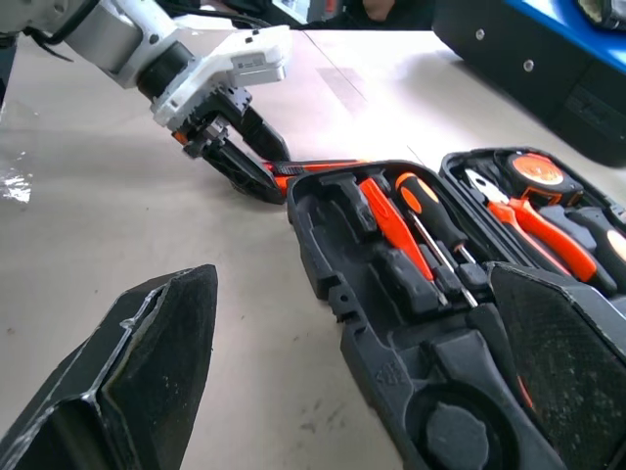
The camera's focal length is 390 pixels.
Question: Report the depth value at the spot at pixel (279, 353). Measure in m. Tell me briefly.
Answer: In camera coordinates, the spot at pixel (279, 353) has a depth of 0.238 meters.

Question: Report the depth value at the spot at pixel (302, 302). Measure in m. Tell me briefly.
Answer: In camera coordinates, the spot at pixel (302, 302) has a depth of 0.266 meters.

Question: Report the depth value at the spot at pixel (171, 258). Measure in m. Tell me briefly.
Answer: In camera coordinates, the spot at pixel (171, 258) has a depth of 0.279 meters.

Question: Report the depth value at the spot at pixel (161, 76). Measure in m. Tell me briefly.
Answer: In camera coordinates, the spot at pixel (161, 76) has a depth of 0.287 meters.

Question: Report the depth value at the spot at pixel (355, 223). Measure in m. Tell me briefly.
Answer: In camera coordinates, the spot at pixel (355, 223) has a depth of 0.308 meters.

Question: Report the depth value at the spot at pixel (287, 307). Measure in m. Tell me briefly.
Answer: In camera coordinates, the spot at pixel (287, 307) has a depth of 0.261 meters.

